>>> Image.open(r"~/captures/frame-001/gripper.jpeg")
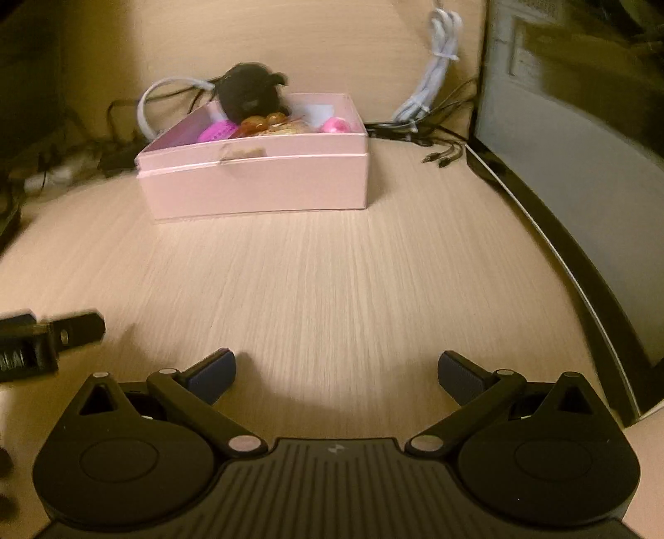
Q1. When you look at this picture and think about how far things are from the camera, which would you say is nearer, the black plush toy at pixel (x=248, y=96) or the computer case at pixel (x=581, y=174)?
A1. The computer case

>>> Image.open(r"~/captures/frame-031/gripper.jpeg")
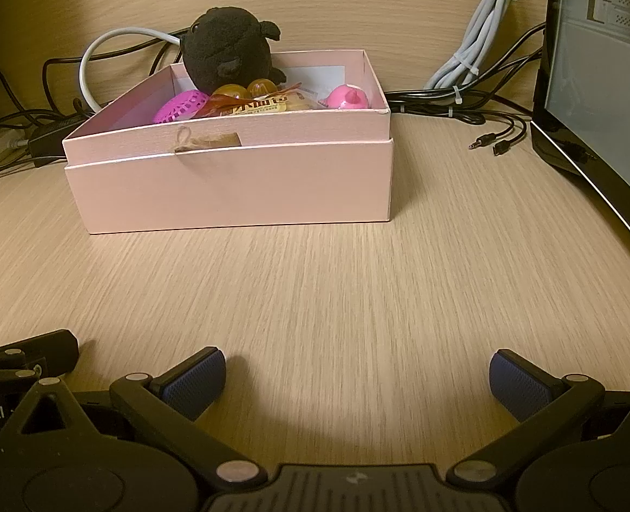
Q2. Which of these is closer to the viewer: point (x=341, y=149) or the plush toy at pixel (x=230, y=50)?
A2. Point (x=341, y=149)

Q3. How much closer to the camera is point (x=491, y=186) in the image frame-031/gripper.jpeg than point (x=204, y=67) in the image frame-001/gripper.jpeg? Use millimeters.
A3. 80 mm

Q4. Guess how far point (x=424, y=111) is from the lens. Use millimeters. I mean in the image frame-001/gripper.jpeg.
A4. Approx. 351 mm

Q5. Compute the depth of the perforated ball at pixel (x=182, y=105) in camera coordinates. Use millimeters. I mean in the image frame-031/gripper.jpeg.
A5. Approx. 298 mm

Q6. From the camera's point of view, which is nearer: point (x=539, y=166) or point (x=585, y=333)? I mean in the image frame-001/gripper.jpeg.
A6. Point (x=585, y=333)

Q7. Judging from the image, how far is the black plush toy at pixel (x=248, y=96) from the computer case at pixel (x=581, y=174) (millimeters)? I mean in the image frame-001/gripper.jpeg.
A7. Approx. 305 mm

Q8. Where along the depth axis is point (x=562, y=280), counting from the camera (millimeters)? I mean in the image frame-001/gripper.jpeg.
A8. Approx. 193 mm

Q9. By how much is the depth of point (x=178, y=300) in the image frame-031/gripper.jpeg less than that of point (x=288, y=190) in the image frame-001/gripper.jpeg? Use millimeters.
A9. 51 mm

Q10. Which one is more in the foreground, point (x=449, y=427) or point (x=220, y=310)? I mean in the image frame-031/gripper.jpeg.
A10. Point (x=449, y=427)

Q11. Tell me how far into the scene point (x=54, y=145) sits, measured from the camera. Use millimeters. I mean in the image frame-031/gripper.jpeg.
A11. Approx. 357 mm

